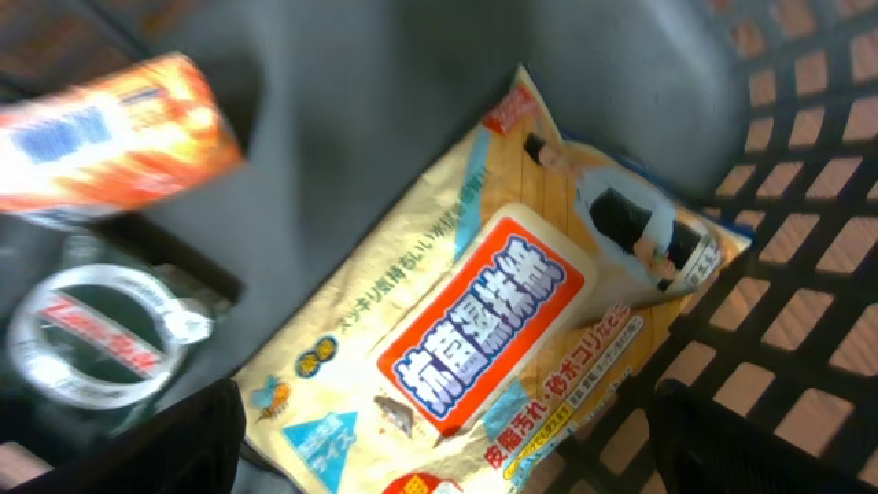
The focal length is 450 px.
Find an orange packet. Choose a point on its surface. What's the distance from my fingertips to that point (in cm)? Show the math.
Where the fingertips would meet: at (438, 405), depth ≈ 9.5 cm
Orange packet: at (111, 131), depth ≈ 13.6 cm
Ahead = object depth - fingertip depth = 13.6 - 9.5 = 4.1 cm
Right of the fingertips ≈ -10.1 cm
Down from the fingertips ≈ -7.0 cm
Straight-line distance = sqrt(ahead^2 + right^2 + down^2) = sqrt(4.1^2 + (-10.1)^2 + (-7.0)^2) = 13.0 cm
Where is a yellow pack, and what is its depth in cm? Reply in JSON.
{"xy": [479, 330], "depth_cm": 18.1}
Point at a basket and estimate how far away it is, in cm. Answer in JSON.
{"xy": [810, 275], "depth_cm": 16.6}
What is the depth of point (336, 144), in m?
0.205
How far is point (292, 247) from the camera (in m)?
0.202
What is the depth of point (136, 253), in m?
0.176
